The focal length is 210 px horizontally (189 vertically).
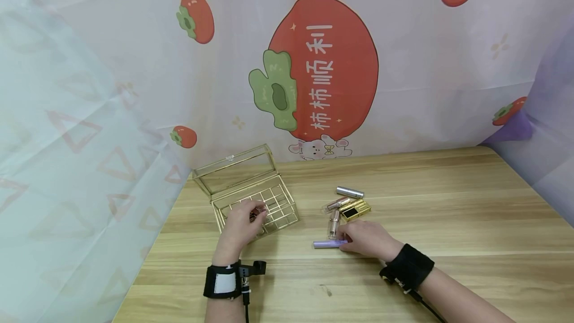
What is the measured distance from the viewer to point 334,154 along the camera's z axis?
27.99 inches

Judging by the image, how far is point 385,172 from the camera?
63.8 centimetres

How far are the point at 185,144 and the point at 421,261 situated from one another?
640mm

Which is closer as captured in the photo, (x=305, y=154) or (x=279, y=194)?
(x=279, y=194)

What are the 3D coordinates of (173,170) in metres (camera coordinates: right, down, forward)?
(-0.403, 0.033, 0.715)

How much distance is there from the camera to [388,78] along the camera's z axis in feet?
1.564

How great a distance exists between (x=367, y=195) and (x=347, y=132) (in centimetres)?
20.5

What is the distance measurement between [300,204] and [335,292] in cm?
24.2

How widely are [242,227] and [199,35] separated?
1.423ft

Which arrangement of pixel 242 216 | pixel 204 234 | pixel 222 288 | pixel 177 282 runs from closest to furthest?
pixel 222 288, pixel 242 216, pixel 177 282, pixel 204 234

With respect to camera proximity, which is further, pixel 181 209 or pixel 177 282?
pixel 181 209

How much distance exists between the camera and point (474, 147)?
2.150 ft

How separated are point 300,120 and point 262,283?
47.0 centimetres

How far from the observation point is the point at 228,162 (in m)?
0.485

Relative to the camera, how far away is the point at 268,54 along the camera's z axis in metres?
0.460

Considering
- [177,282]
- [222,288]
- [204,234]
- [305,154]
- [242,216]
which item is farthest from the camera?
[305,154]

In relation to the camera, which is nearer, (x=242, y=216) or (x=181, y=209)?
(x=242, y=216)

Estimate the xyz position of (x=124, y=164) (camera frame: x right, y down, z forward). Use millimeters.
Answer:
(-439, 8, 552)

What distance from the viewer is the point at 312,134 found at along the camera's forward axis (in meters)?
0.649

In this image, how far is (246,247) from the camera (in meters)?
0.525

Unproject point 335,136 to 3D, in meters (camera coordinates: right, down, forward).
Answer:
(0.129, -0.084, 0.634)

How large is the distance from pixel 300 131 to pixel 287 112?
0.104 metres

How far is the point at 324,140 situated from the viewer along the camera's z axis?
2.140ft
